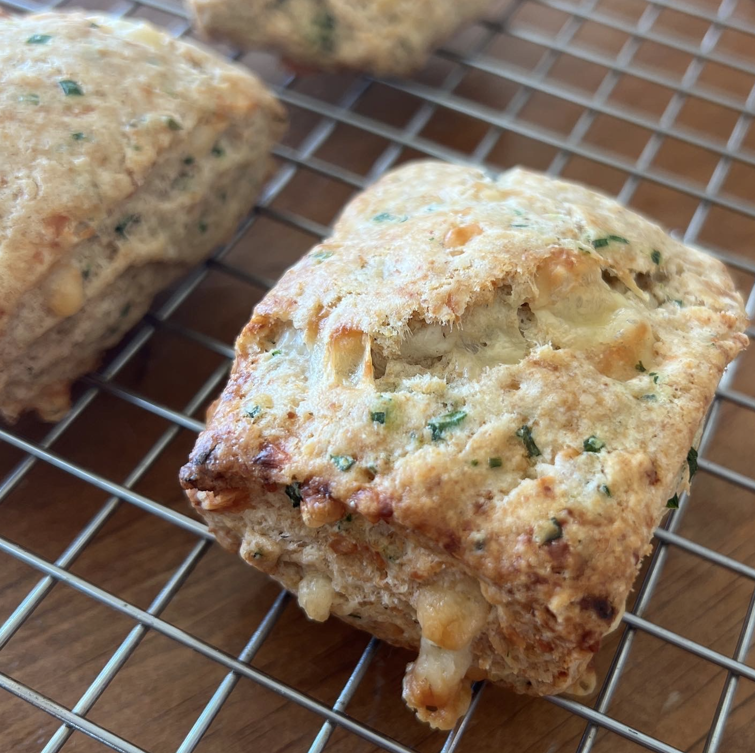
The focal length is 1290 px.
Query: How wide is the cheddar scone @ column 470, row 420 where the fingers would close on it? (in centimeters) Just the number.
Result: 6.6
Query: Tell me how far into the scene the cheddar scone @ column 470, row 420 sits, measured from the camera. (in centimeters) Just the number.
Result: 18.2
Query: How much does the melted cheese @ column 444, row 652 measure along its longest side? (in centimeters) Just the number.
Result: 2.0
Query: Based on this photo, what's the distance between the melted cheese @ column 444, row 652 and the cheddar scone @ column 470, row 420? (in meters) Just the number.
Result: 0.033
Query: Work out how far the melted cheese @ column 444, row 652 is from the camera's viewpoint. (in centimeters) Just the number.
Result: 18.4
